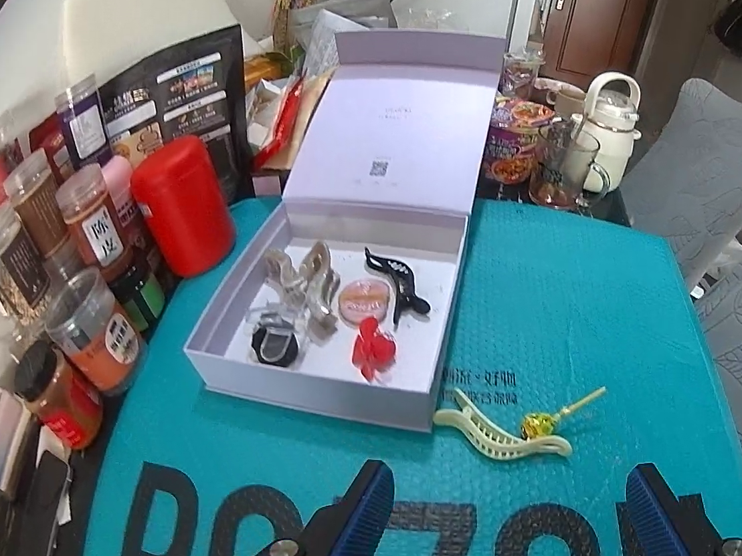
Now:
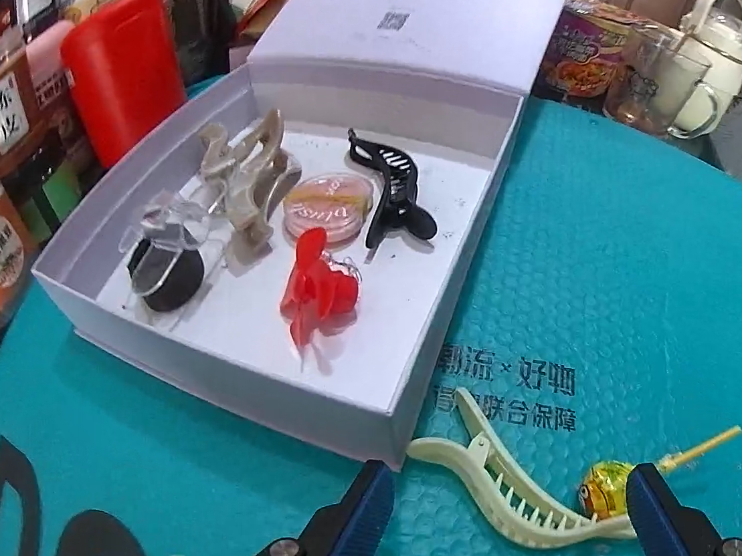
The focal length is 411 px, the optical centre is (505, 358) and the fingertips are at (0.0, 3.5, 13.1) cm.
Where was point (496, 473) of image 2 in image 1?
[477, 423]
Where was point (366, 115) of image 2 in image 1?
[371, 235]
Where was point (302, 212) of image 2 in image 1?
[352, 306]
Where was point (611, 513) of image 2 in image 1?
[536, 436]
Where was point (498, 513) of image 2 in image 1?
[482, 441]
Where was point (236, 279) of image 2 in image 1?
[320, 348]
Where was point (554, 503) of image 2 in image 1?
[508, 435]
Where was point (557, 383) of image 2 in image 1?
[505, 381]
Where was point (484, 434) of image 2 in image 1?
[469, 406]
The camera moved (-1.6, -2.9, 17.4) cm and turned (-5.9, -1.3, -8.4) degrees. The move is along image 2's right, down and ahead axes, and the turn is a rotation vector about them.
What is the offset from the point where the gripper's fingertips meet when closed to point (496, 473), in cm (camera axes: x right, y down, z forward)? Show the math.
Match in image 1: (477, 423)
Lens distortion: small
Corrected for the turn = (477, 423) rotated by (5.9, 1.3, 8.4) degrees = (481, 376)
Shift in y = 376 - 473 = -97 px
Pixels from centre = 376 - 358 = 18 px
Depth = (focal length * move down - pixels from centre * move ahead) / shift = (411 * (-2.9) - 18 * 17.4) / (-97) = (-1191.9 - 313.2) / (-97) = -1505.1 / (-97) = 15.5 cm
Right of the camera ~ -0.3 cm
Down from the camera ~ 4.5 cm
Offset = (right, down, depth) - fingertips = (-0.3, 4.5, 15.5) - (0.0, 3.5, 13.1) = (-0.3, 1.0, 2.4) cm
Would the fingertips close on that exact spot? no
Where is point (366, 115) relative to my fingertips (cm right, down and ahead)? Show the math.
Match in image 1: (371, 235)
Lens distortion: too large to triangulate
Estimated depth ~ 24.6 cm
Right of the camera ~ -10.0 cm
Down from the camera ~ -17.5 cm
Offset = (right, down, depth) - fingertips = (-10.0, -17.5, 24.6) - (0.0, 3.5, 13.1) = (-10.0, -21.0, 11.5) cm
Would the fingertips close on that exact spot? no
